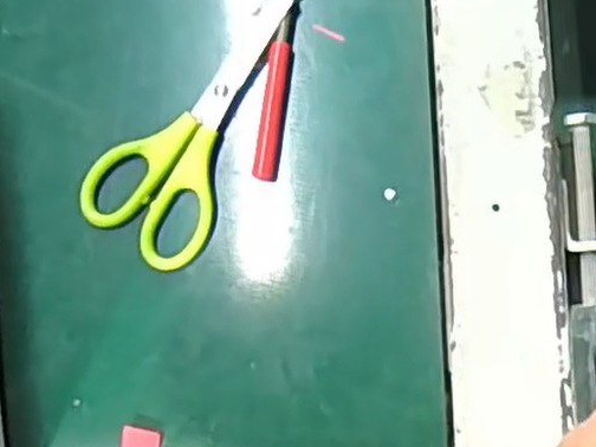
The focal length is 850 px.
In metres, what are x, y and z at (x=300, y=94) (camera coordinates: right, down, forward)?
(0.001, -0.057, 0.378)

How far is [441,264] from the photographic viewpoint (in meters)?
0.360

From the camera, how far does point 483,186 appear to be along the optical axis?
1.158 ft

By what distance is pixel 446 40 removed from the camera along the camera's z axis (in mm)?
360

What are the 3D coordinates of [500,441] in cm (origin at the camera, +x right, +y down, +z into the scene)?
(8.3, 8.9, 34.7)

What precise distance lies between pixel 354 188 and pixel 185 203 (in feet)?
0.244

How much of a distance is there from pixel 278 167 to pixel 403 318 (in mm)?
86

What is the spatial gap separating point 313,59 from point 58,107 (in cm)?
11.9

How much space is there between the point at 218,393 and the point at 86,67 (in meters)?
0.158

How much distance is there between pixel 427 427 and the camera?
35.8 centimetres

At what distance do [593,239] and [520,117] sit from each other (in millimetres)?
62

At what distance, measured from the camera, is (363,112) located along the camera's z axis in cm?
37.2

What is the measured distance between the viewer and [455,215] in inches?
14.02

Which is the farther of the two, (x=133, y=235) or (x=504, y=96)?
(x=133, y=235)

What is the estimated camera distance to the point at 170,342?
1.254 ft

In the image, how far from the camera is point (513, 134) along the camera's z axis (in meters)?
0.351

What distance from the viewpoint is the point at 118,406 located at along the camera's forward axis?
0.385 m

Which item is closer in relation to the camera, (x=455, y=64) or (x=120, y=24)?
(x=455, y=64)

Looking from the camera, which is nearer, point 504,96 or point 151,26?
point 504,96

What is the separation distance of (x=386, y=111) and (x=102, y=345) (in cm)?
16.1

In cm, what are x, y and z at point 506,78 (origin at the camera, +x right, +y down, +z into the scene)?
(8.9, -6.2, 35.3)
